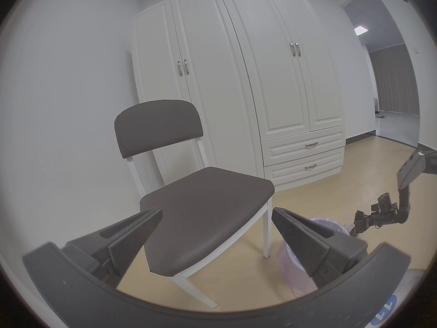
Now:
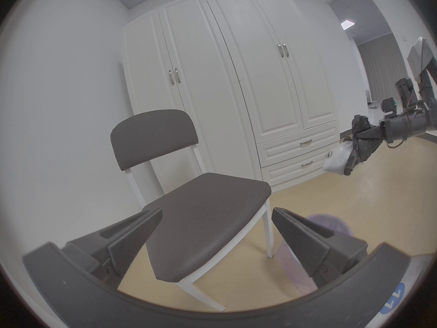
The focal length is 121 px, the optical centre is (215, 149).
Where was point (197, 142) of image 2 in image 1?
[201, 135]
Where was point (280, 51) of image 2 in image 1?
[292, 50]
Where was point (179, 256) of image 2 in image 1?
[176, 249]
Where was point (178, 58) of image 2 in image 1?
[188, 49]
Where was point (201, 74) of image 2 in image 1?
[210, 67]
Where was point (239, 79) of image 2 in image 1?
[248, 75]
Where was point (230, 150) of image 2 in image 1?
[234, 146]
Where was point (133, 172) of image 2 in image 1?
[135, 160]
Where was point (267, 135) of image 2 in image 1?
[273, 134]
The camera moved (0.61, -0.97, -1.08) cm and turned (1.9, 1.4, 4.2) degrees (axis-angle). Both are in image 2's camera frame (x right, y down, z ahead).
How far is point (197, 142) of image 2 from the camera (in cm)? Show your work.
In image 1: (201, 135)
Lens distortion: small
Corrected for the turn = (201, 135) rotated by (-1.9, -1.4, -4.2) degrees = (197, 140)
Parallax in y = 140 - 142 = -2 px, too small to triangulate
Depth ≈ 62.5 cm
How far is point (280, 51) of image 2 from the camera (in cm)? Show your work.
In image 1: (292, 50)
Lens distortion: too large to triangulate
Depth ≈ 65.7 cm
